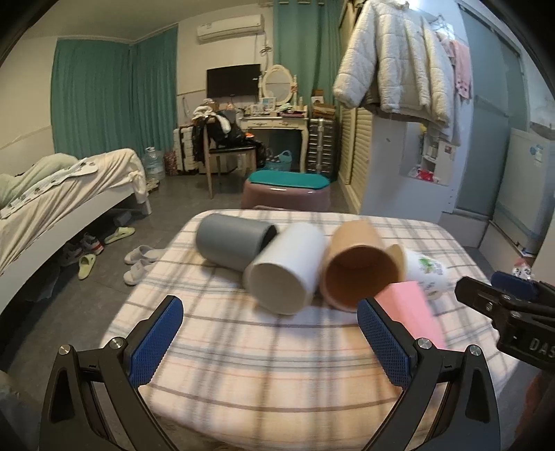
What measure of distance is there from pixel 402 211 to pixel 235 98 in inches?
92.92

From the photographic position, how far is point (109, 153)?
1.172 metres

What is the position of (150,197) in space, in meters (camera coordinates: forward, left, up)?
(1.965, 1.247, 0.414)

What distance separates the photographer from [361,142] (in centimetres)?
142.2

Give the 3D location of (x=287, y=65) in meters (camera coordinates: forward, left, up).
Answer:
(1.957, -0.213, 2.085)

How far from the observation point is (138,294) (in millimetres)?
243

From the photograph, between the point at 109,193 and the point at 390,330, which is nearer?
the point at 390,330

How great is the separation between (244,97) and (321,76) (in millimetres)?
996

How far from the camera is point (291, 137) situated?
2.247 metres

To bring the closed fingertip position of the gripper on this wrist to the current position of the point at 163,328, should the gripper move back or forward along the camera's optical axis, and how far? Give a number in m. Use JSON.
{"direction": "back", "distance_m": 0.048}

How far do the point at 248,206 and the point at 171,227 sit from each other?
90.6 cm

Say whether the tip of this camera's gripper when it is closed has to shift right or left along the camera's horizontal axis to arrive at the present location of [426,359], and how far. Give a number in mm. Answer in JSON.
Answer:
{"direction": "right", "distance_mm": 57}

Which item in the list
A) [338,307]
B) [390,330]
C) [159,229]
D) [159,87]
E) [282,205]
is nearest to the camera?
[390,330]

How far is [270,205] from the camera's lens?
744 mm

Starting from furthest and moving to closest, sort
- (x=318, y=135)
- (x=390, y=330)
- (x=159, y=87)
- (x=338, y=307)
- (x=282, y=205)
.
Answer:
(x=159, y=87)
(x=318, y=135)
(x=282, y=205)
(x=338, y=307)
(x=390, y=330)

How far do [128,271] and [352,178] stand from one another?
6.183 feet

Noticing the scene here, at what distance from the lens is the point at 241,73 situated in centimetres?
207.2

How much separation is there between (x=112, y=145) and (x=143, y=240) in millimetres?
2357

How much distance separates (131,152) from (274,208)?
1297mm

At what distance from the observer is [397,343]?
65 millimetres

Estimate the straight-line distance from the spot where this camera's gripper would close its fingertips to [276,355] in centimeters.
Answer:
9.5

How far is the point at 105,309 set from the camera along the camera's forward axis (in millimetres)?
762

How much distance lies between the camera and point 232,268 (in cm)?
27.3

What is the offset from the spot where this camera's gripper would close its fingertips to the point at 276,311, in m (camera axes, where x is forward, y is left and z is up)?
(0.096, -0.008, -0.048)

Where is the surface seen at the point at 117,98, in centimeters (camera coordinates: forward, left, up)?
(213.0, 235.5, 215.9)

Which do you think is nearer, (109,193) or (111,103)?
(109,193)

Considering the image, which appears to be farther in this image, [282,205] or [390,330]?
[282,205]
